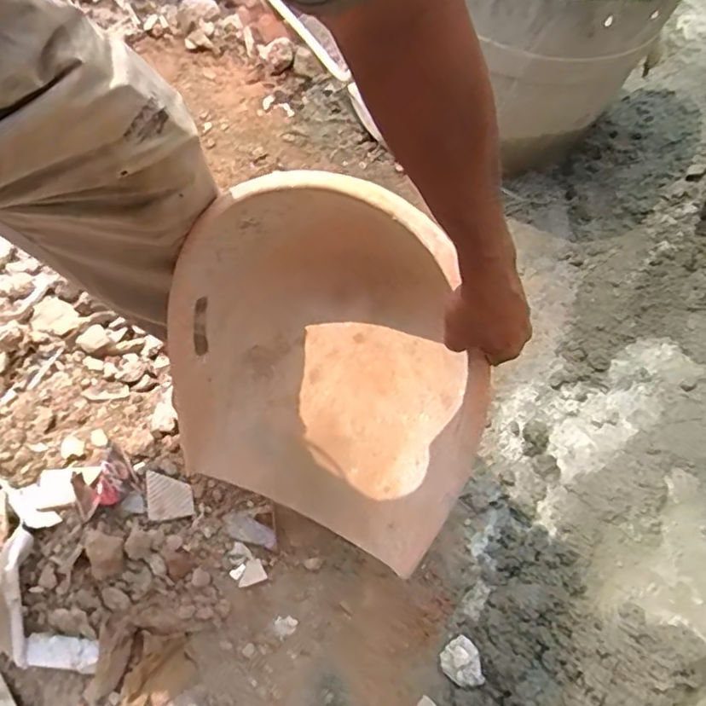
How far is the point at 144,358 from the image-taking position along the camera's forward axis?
3.358 feet

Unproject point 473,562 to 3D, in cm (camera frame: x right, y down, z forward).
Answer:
(18.6, 32.3, 91.9)

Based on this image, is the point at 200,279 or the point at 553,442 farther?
the point at 553,442

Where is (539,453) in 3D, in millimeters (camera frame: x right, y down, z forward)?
(310, 167, 991)

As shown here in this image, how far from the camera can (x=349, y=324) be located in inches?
31.03

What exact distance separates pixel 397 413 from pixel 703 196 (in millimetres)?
790

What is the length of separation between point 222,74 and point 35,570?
1.104m

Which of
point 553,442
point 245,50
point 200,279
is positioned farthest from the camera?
point 245,50

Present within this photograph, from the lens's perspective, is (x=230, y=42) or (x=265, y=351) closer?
(x=265, y=351)

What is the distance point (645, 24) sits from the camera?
2.977 ft

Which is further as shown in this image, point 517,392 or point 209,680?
point 517,392

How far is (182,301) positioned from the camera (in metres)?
0.784

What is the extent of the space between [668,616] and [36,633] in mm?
885

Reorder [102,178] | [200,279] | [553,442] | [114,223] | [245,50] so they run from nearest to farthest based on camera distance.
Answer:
[102,178]
[114,223]
[200,279]
[553,442]
[245,50]

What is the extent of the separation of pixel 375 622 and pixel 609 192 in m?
0.936

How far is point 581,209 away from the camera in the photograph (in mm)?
1214

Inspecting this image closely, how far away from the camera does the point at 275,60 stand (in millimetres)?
1354

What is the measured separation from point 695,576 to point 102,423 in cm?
95.1

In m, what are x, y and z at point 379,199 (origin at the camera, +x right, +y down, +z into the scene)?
(0.027, -0.154, 0.597)

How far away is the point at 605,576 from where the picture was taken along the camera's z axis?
2.941 feet

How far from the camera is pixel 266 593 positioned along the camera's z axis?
862mm

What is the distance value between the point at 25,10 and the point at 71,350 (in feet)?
2.081

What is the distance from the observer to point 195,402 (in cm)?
83.4
